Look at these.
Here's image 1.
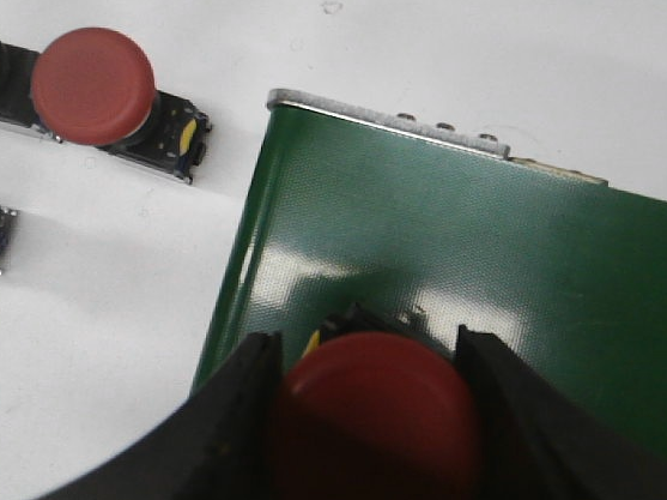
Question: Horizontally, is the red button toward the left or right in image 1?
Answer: Left.

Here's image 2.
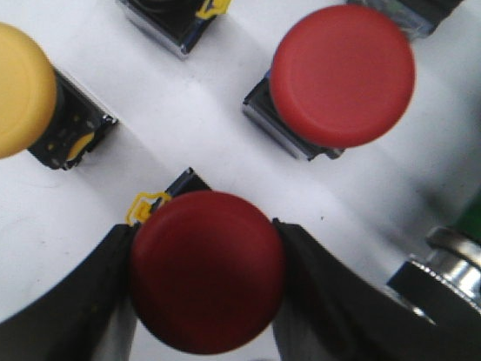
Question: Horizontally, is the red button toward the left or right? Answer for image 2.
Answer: Right.

